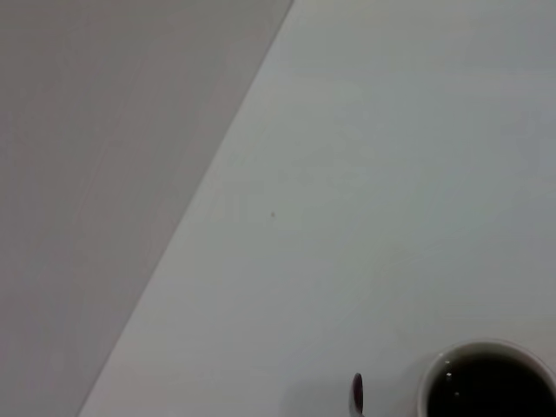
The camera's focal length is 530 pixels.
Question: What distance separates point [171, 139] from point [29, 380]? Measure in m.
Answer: 0.255 m

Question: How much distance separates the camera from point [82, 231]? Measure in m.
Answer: I'd estimate 0.458 m.

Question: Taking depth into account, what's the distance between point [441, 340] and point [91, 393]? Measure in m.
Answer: ~0.328 m

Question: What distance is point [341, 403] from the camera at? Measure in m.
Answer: It's roughly 0.418 m from the lens.

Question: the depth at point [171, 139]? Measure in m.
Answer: It's 0.543 m away.

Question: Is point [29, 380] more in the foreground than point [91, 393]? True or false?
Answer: true

